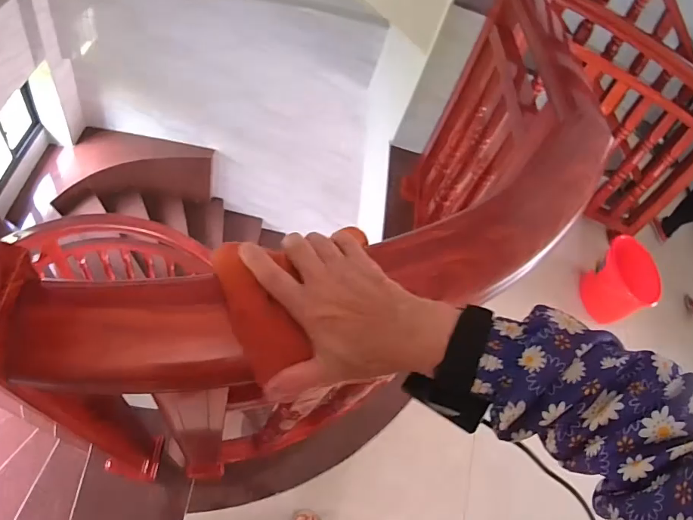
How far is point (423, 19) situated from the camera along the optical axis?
4.603 ft

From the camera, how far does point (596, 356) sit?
272mm

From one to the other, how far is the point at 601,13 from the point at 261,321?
1554mm

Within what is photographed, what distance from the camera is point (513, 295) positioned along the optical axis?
1.654 m

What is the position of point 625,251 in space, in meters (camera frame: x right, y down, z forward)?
(1.122, -0.043, 1.613)

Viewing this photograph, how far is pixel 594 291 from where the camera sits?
66.67 inches

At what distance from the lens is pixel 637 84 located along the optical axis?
1.451 m

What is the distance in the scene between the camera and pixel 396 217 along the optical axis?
5.460 feet

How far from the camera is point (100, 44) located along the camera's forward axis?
3250mm

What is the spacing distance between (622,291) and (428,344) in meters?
1.713

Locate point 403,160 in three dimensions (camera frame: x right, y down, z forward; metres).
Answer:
(0.236, -0.394, 1.839)

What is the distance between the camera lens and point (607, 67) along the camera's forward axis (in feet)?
4.725

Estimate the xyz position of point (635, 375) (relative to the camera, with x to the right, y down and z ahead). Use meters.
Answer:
(0.193, 0.070, 0.254)

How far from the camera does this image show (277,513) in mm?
1105
